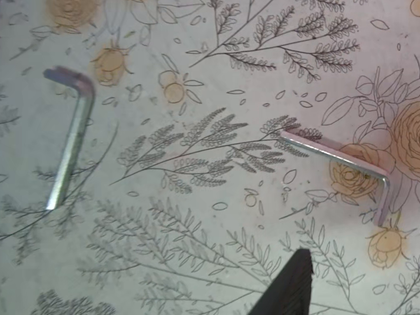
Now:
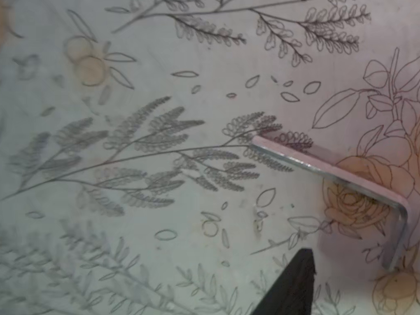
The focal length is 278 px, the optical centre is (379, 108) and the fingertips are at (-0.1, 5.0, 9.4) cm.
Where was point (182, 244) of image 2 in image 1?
[230, 212]
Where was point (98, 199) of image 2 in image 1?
[175, 181]
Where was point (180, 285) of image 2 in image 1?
[228, 244]
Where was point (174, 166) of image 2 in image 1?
[227, 156]
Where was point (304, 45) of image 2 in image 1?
[315, 68]
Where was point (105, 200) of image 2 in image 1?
[179, 181]
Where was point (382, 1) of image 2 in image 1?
[367, 36]
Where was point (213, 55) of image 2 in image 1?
[254, 78]
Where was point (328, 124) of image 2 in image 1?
[332, 121]
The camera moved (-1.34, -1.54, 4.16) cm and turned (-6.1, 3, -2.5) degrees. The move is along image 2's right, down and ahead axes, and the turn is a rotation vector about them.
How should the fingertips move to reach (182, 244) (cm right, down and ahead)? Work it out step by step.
In image 1: (230, 212)
Lens distortion: small
Without the rotation = (230, 212) rotated by (6.1, -3, 2.5) degrees = (212, 175)
Disparity in y = 175 - 244 = -69 px
Pixels from centre = 175 - 108 = 67 px
Depth = (focal length · move down - pixels from centre · move ahead) / disparity = (278 · (-1.54) - 67 · 4.16) / (-69) = (-428.12 - 278.72) / (-69) = -706.84 / (-69) = 10.2 cm
Right of the camera ≈ -7.3 cm
Down from the camera ≈ 4.7 cm
From the fingertips = (right, down, depth) - fingertips = (-7.3, 4.7, 10.2) - (-0.1, 5.0, 9.4) = (-7.2, -0.3, 0.8) cm
Would the fingertips close on that exact spot? no
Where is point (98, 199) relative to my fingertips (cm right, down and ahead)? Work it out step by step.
In image 1: (175, 181)
Lens distortion: small
Without the rotation = (175, 181) rotated by (6.1, -3, 2.5) degrees = (154, 143)
Disparity in x = 154 - 98 = 56 px
Pixels from centre = 154 - 379 = -225 px
Depth = (focal length · move right - pixels from centre · move ahead) / disparity = (278 · (-1.34) - (-225) · 4.16) / 56 = (-372.52 - (-936)) / 56 = 563.48 / 56 = 10.1 cm
Right of the camera ≈ -10.3 cm
Down from the camera ≈ 3.1 cm
From the fingertips = (right, down, depth) - fingertips = (-10.3, 3.1, 10.1) - (-0.1, 5.0, 9.4) = (-10.2, -1.9, 0.7) cm
Would the fingertips close on that exact spot? no
